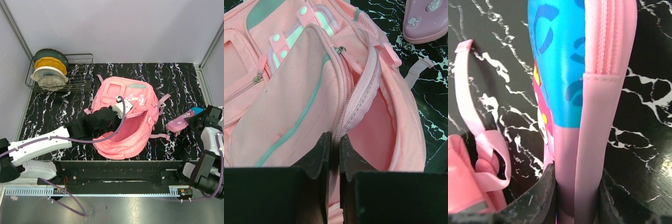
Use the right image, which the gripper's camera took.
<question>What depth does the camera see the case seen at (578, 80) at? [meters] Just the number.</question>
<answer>0.088</answer>
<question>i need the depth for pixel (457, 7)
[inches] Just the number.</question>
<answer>11.0</answer>
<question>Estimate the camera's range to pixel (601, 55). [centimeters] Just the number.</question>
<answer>8.4</answer>
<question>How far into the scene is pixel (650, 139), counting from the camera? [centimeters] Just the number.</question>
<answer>17.8</answer>
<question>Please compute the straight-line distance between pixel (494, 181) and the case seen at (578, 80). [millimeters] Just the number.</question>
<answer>243</answer>
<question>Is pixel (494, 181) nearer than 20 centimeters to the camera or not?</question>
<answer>no</answer>
